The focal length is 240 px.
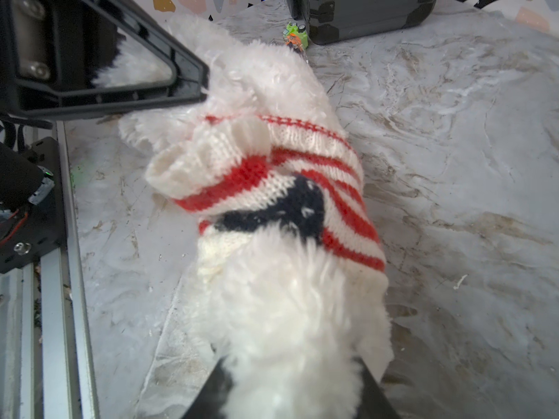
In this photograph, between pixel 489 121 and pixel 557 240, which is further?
pixel 489 121

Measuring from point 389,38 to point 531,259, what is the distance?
1.219 feet

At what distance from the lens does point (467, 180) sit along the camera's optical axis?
0.805 ft

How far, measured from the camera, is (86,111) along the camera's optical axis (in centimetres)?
11.0

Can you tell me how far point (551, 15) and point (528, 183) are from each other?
347 mm

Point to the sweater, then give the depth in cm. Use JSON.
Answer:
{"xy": [305, 174], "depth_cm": 9.9}

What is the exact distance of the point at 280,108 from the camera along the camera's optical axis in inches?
4.69

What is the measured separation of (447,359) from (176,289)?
0.794 ft

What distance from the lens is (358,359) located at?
7.8cm

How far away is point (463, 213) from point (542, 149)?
5.06 inches

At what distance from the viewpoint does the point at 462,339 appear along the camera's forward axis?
0.18 metres

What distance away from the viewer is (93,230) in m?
0.29

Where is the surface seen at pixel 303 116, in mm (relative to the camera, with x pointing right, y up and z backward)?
(12, 43, -117)

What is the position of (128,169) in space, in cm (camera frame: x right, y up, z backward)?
(-20.5, 5.1, -33.2)

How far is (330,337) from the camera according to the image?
0.08 metres

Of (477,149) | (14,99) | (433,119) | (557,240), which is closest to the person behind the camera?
(14,99)

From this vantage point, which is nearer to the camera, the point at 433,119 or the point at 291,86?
the point at 291,86

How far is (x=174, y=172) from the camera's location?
0.08 metres
